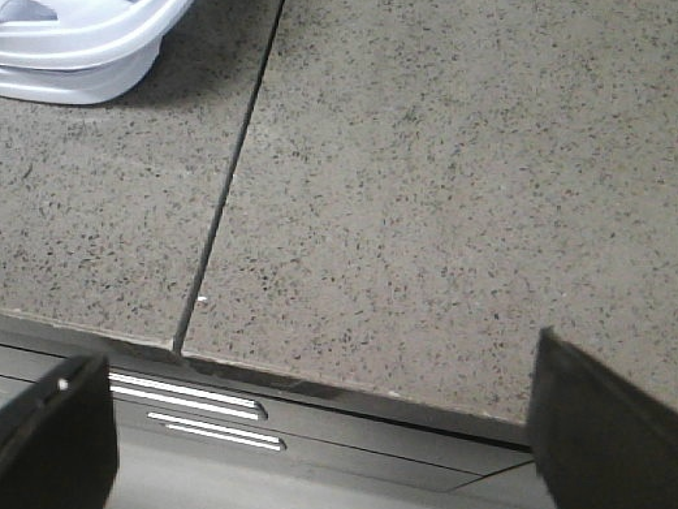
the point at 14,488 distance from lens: 0.08 metres
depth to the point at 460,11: 0.36 metres
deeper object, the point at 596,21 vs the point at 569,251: The point at 596,21
